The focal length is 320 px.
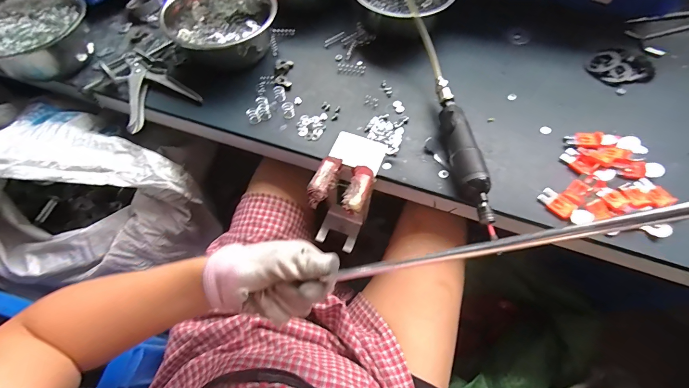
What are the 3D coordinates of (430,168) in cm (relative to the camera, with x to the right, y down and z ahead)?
(12.5, -3.7, 46.3)

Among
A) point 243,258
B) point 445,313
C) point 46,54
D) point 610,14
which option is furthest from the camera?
point 610,14

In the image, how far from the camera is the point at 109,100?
0.552 m

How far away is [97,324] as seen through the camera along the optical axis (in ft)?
1.027

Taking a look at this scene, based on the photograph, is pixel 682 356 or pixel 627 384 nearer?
pixel 627 384

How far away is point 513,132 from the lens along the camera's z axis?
494 mm

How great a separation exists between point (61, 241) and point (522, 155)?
2.330 ft

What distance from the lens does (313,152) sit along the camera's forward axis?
1.562 feet

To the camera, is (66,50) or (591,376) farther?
(591,376)

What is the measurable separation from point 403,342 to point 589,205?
30.6 centimetres

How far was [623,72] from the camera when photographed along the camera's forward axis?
1.743 feet

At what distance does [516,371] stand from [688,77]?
596mm

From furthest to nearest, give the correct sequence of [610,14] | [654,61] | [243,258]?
[610,14]
[654,61]
[243,258]

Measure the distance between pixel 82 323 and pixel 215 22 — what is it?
50.1 cm

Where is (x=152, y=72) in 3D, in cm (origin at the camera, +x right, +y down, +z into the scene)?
(-31.5, -19.9, 52.1)

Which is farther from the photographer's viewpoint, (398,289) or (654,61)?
(654,61)

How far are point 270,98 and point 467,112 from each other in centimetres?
31.3

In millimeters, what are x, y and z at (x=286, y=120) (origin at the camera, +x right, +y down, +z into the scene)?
(-92, -117, 501)

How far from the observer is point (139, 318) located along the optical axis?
0.321m

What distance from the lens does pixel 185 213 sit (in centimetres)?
59.4

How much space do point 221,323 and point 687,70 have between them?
0.857m

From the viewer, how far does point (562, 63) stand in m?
0.560

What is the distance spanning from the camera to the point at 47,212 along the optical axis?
2.103 feet
